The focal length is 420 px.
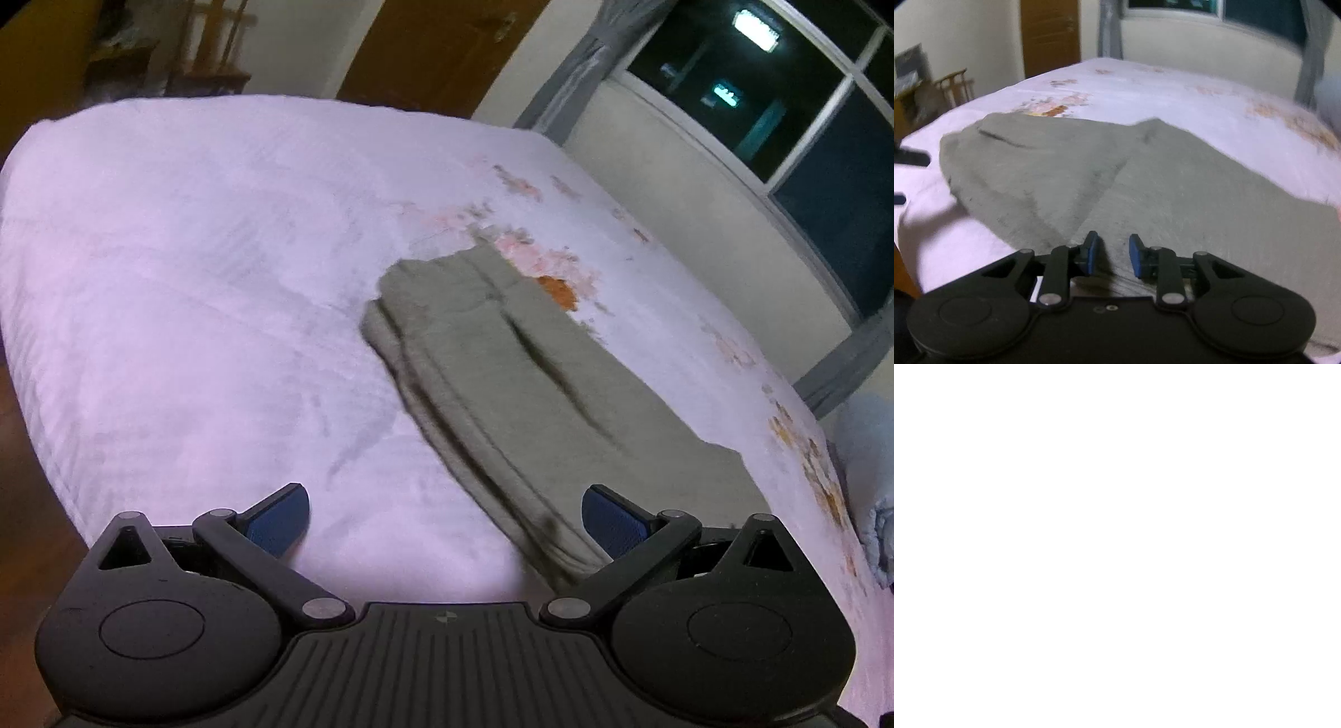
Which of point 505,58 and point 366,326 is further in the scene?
point 505,58

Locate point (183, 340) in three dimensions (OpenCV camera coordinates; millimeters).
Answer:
(-126, -23, 168)

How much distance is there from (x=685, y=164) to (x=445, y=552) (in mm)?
1832

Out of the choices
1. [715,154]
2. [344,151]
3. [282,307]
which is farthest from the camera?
[715,154]

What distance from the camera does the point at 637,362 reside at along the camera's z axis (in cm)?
42.0

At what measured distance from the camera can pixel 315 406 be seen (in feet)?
0.613

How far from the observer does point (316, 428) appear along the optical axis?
0.588 feet

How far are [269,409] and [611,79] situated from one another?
1938mm

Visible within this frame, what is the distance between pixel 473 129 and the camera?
76.2cm

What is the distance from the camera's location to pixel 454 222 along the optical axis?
410 mm

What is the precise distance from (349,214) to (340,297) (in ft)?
0.361

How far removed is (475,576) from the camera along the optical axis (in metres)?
0.169

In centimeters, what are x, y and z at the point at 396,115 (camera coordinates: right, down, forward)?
(-8.3, -44.8, 58.0)

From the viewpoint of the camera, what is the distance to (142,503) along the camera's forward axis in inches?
4.72

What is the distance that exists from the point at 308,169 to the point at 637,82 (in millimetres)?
1748

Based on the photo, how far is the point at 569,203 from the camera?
75.3 cm

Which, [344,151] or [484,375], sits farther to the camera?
[344,151]

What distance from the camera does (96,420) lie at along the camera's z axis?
12.4 centimetres

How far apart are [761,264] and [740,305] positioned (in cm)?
20.9

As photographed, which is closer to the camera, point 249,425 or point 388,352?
point 249,425

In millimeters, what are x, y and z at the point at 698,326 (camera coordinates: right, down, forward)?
(470, -117, 678)

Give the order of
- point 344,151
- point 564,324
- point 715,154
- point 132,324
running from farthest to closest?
point 715,154 > point 344,151 > point 564,324 > point 132,324

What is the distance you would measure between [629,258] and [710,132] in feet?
4.169
